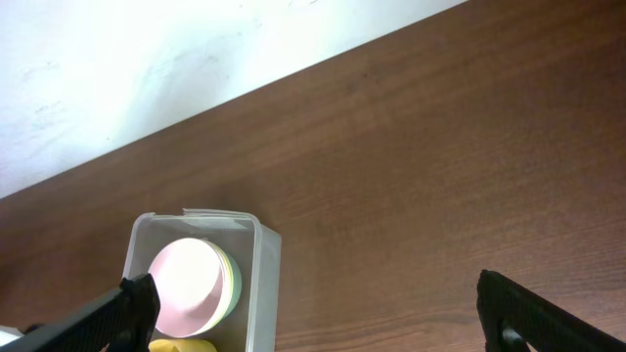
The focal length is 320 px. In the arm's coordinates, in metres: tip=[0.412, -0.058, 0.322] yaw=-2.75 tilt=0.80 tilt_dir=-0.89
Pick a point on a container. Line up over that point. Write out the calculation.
Container: at (250, 316)
Spot straight below the gripper: (387, 286)
Gap right in the picture ≈ -0.142 m
Gap up in the picture ≈ -0.032 m
Picture right, in the arm's axes = (cos(yaw), sin(yaw)) = (cos(-2.75), sin(-2.75)) = (-0.924, -0.382)
Picture up, in the arm's axes = (-sin(yaw), cos(yaw)) = (0.382, -0.924)
Move = gap right · picture right + gap up · picture up = -0.142 · (-0.924, -0.382) + (-0.032) · (0.382, -0.924) = (0.119, 0.084) m
New position = tip + move = (0.412, -0.058) + (0.119, 0.084) = (0.531, 0.026) m
Length of the move = √(0.119² + 0.084²) = 0.146 m
Already lined up (within 0.02 m)? 0.146 ≥ 0.02, so no
